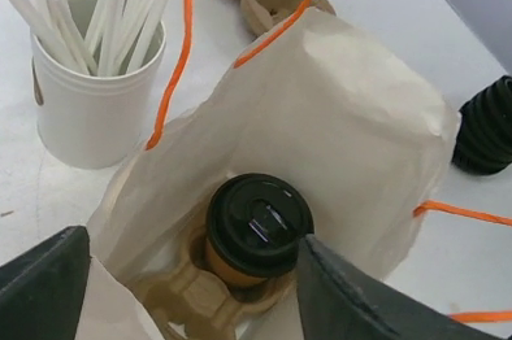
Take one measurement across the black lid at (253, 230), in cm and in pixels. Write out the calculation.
Physical size ≈ 8.4 cm
Endpoints: (234, 268), (280, 179)
Apparent size = √((280 − 234)² + (268 − 179)²) = 100 px
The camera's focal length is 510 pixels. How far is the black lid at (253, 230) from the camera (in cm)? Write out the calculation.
Depth = focal length × physical size ÷ apparent size = 510 × 8.4 ÷ 100 = 42.8 cm
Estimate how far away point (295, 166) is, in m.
0.419
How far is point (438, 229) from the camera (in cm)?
59.2
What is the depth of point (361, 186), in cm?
37.8
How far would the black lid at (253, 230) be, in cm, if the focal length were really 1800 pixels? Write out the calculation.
Depth = focal length × physical size ÷ apparent size = 1800 × 8.4 ÷ 100 = 151.2 cm
